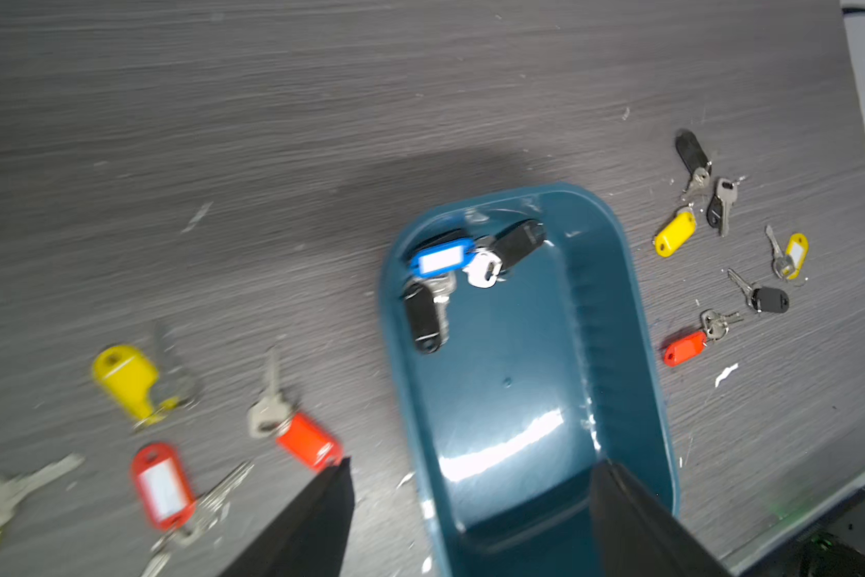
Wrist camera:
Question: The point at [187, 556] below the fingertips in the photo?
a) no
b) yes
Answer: b

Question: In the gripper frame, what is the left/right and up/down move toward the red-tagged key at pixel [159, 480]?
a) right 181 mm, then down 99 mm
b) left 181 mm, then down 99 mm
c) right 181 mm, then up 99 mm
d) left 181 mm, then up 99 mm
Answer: b

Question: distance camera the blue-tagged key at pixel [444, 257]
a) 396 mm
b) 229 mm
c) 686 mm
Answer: b

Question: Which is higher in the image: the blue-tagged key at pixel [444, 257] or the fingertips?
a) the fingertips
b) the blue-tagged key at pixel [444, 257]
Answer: b

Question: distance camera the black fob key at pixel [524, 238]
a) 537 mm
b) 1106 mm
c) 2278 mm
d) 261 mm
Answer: d

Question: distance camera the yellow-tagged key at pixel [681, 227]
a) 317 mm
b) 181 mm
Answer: a

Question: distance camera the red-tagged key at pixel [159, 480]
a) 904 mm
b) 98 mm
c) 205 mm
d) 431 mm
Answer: c

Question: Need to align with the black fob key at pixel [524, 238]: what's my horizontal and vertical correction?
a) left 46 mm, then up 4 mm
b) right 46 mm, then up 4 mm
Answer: b

